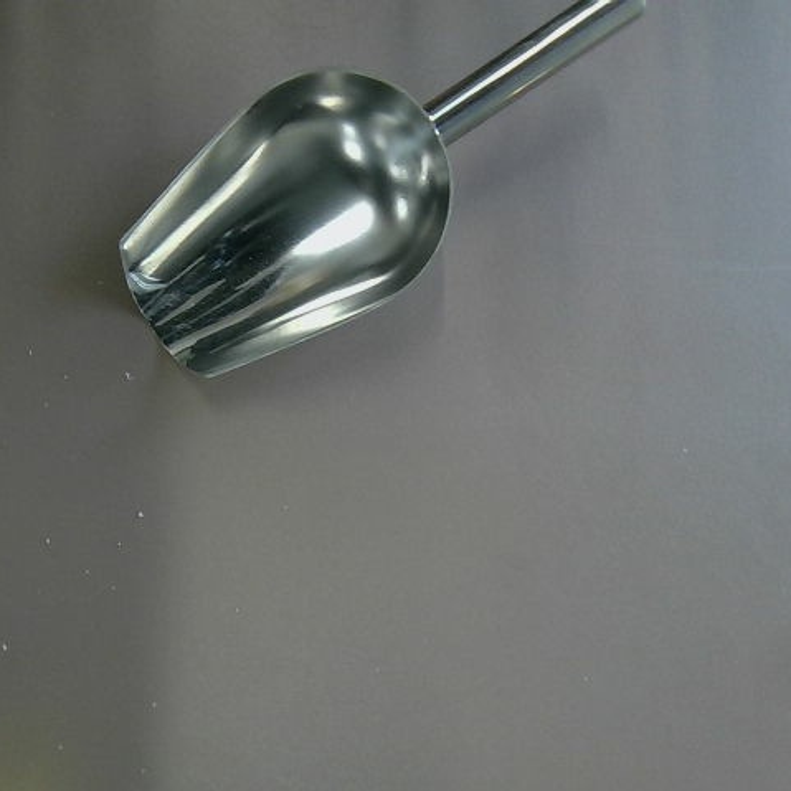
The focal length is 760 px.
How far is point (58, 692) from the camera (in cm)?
34.4
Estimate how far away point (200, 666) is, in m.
0.35
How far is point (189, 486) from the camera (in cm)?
34.6
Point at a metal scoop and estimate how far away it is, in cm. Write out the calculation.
Position in the image: (289, 215)
Endpoints: (320, 71), (445, 223)
Size in pixels = sqrt((445 - 320)**2 + (223 - 71)**2) = 197 px
Real size ~ 7.8 cm
Depth = focal length * real size / size in pixels = 760 * 7.8 / 197 = 30.1 cm
